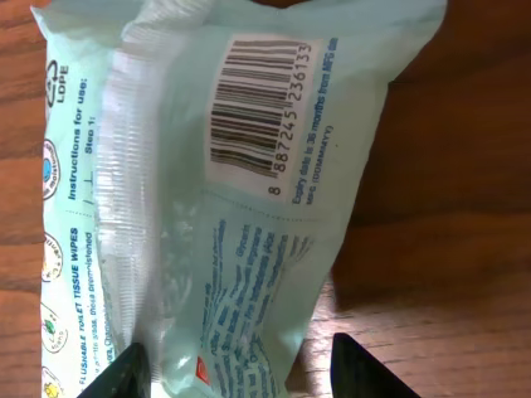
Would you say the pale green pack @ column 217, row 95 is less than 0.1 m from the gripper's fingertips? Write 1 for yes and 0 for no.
1
